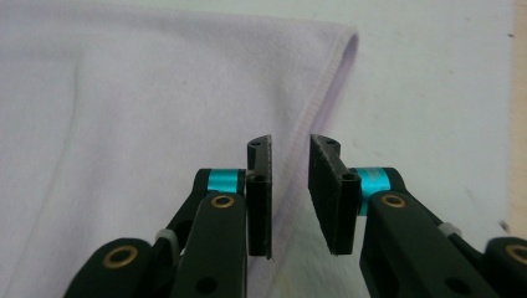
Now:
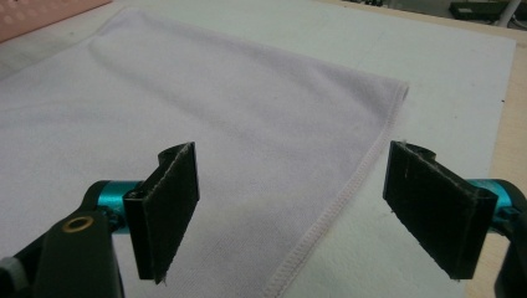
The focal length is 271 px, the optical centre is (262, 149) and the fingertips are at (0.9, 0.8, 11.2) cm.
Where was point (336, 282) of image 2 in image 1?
out of view
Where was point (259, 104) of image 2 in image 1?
[162, 97]
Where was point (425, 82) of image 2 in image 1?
[404, 27]
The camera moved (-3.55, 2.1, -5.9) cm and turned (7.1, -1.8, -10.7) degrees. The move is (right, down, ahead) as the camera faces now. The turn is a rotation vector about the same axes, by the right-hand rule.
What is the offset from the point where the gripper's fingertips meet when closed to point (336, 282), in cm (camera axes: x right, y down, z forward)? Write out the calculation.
Same point in image 1: out of view, so can't triangulate
Depth ≈ 13.8 cm
Right of the camera = (x − centre x) × depth ÷ focal length = (336 − 262) × 13.8 ÷ 271 = 3.8 cm
Down from the camera = (y − centre y) × depth ÷ focal length = (282 − 149) × 13.8 ÷ 271 = 6.8 cm
From the fingertips = (right, down, depth) − fingertips = (3.8, 6.8, 13.8) − (0.9, 0.8, 11.2) = (2.9, 6.0, 2.6) cm
Between the fingers? no
